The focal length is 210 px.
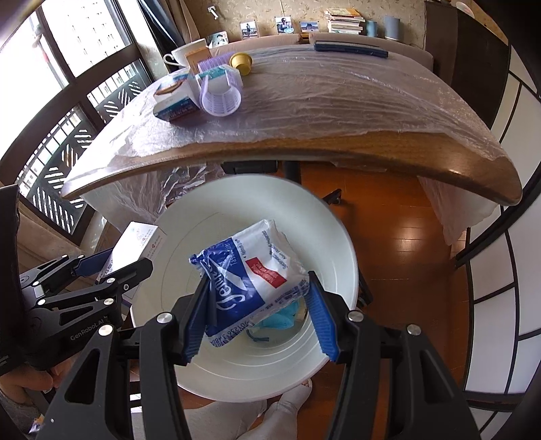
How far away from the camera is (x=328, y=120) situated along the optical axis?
0.16 meters

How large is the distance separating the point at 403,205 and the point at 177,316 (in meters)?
1.25

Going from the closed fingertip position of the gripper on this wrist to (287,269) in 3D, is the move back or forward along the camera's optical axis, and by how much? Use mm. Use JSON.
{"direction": "back", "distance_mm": 19}

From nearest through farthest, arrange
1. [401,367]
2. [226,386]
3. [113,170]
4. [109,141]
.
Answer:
[401,367]
[226,386]
[113,170]
[109,141]

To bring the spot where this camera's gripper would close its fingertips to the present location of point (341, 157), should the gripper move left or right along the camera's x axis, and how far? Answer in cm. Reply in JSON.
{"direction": "right", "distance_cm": 5.9}

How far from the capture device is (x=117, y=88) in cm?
100.8

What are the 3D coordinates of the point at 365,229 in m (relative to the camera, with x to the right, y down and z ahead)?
(0.532, 0.002, 0.978)

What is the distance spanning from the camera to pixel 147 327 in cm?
6.6

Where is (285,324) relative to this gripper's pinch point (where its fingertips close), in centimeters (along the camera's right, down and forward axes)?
(4.5, 14.6, 23.7)

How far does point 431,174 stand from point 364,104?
0.330 ft

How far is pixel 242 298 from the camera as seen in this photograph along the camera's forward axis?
0.10m

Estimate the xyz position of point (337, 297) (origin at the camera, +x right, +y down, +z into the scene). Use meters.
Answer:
(0.037, 0.033, 0.092)

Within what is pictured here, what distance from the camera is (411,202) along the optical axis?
98.0 centimetres

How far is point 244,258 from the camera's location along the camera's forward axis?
0.12 m

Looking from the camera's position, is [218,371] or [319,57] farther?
[319,57]

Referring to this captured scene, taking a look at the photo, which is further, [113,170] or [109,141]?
[109,141]

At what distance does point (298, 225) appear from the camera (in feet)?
0.94

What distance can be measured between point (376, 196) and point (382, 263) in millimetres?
396

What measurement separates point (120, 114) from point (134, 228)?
14.47 inches

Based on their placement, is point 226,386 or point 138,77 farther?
point 138,77

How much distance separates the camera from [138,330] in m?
0.07

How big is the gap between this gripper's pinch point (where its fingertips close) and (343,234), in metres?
0.12

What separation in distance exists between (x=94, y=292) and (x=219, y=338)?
8.5 centimetres

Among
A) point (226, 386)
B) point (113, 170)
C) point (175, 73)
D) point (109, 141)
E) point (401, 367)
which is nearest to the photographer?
point (401, 367)

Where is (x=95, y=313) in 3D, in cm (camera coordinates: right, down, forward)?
(-9.3, 4.7, 8.2)

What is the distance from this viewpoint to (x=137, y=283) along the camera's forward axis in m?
0.14

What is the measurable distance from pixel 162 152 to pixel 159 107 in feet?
0.18
